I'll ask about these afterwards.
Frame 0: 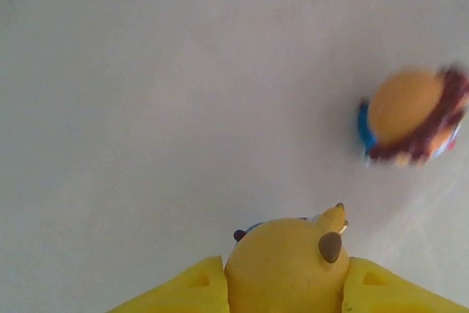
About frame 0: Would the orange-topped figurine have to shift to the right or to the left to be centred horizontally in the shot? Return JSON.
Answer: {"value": "left"}
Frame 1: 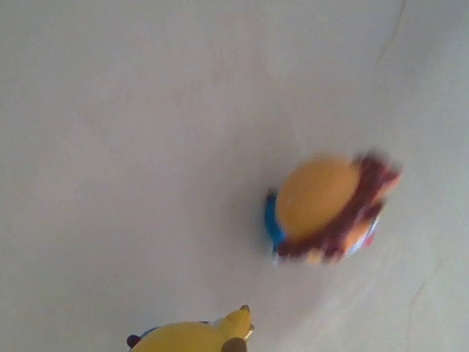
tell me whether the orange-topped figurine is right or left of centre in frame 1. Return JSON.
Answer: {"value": "right"}
